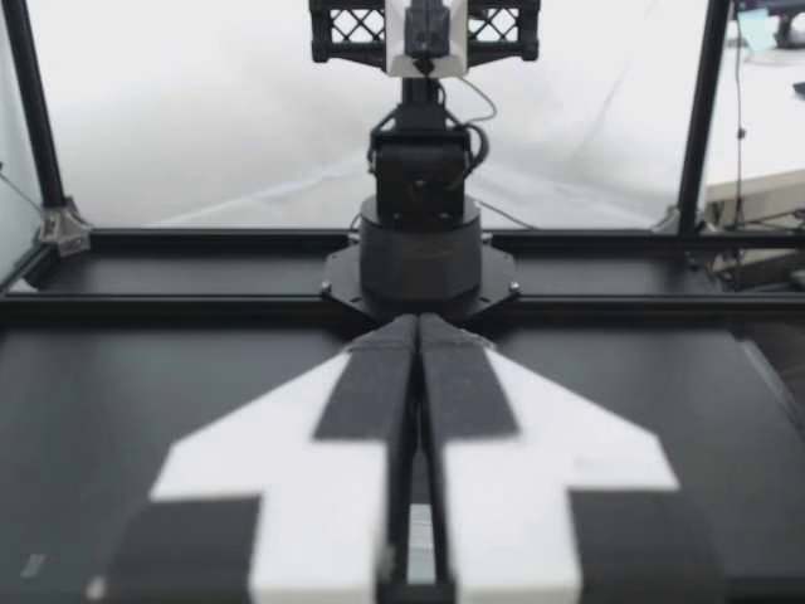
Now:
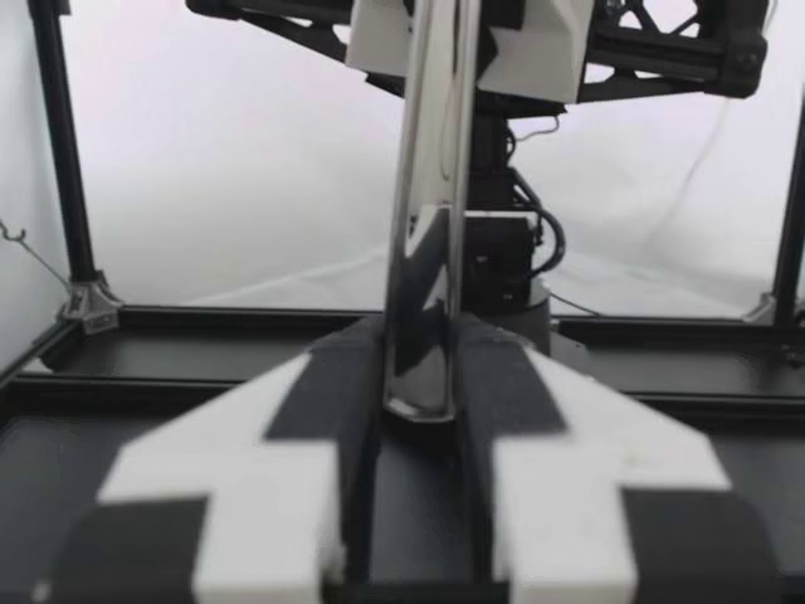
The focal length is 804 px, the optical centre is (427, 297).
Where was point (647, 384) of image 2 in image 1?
[568, 288]
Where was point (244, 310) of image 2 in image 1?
[207, 230]
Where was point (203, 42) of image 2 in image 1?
out of view
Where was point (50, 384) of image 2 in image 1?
[38, 302]
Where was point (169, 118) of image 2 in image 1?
[125, 50]
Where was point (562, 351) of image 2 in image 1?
[492, 263]
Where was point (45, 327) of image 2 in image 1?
[24, 250]
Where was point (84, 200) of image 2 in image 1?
[51, 131]
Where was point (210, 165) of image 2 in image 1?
[167, 94]
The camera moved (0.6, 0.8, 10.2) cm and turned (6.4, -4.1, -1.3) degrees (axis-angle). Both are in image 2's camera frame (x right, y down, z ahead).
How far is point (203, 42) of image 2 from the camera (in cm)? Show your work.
Match in image 1: out of view, so can't triangulate
Estimated depth ≈ 88.0 cm
